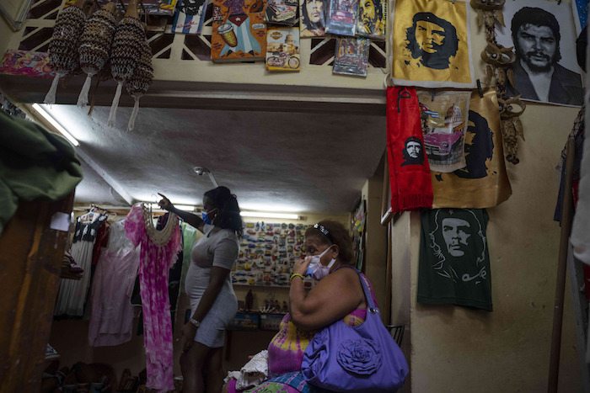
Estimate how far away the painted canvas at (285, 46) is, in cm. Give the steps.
Opposite edges: (282, 27), (282, 71)
Real size ≈ 31.8 cm
Size in pixels = 71 - 27 = 44 px
Focal length ≈ 390 px
Depth = focal length × real size / size in pixels = 390 × 31.8 / 44 = 281.9 cm
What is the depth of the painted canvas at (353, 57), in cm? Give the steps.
Opposite edges: (353, 37), (349, 75)
Real size ≈ 27.3 cm
Size in pixels = √((353 - 349)² + (75 - 37)²) = 38 px
Depth = focal length × real size / size in pixels = 390 × 27.3 / 38 = 280.2 cm
